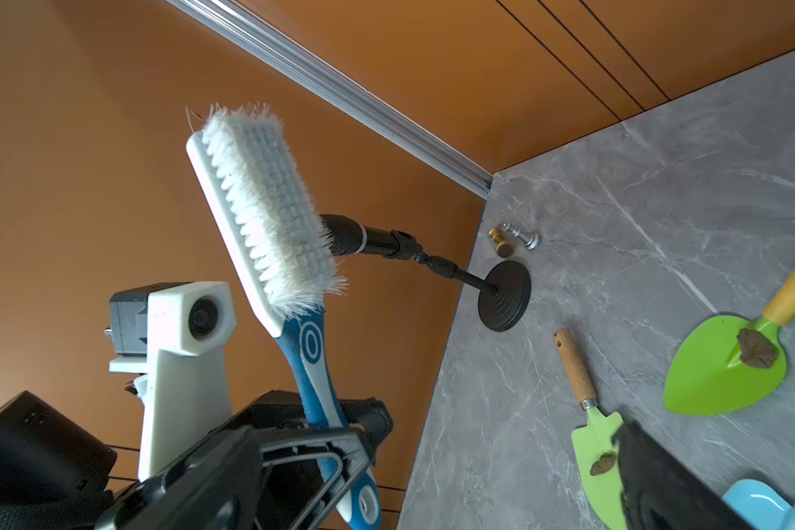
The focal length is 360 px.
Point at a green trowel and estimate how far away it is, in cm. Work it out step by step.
Location: (594, 437)
Endpoints: (571, 437), (617, 429)
Size in pixels = √((617 - 571)² + (437 - 429)²) = 47 px
Physical size ≈ 5.3 cm
Distance = focal length · physical size / size in pixels = 360 · 5.3 / 47 = 40.6 cm
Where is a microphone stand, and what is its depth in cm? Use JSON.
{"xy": [505, 287], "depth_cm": 59.5}
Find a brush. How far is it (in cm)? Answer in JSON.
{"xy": [273, 230], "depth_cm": 15.2}
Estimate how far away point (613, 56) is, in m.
0.474
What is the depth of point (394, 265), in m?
0.730
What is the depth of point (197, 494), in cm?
7.2
